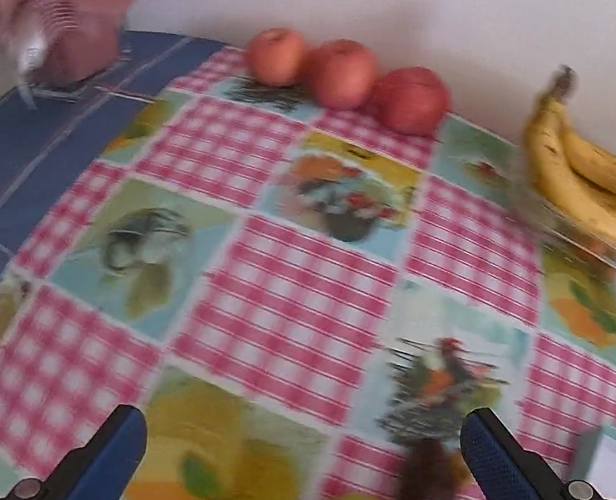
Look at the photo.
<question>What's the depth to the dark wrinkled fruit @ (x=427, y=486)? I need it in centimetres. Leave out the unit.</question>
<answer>17.4</answer>
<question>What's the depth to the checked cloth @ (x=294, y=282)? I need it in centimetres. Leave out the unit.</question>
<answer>26.8</answer>
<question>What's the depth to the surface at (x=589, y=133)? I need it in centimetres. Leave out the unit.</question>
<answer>34.9</answer>
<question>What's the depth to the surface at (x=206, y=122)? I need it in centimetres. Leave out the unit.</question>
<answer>35.3</answer>
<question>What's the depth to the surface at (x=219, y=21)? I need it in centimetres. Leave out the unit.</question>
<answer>44.8</answer>
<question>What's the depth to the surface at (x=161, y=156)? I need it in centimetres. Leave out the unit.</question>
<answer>32.4</answer>
